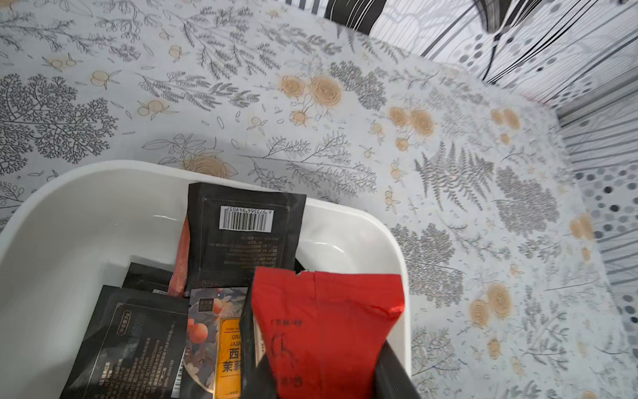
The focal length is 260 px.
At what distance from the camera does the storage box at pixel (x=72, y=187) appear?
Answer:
15 cm
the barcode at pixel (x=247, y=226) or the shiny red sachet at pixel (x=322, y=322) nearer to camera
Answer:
the shiny red sachet
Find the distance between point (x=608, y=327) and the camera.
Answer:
39 cm
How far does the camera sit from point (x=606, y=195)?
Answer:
48 cm
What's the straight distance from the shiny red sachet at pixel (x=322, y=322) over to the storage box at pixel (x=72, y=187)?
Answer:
16 cm
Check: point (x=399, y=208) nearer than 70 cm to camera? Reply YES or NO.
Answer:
YES
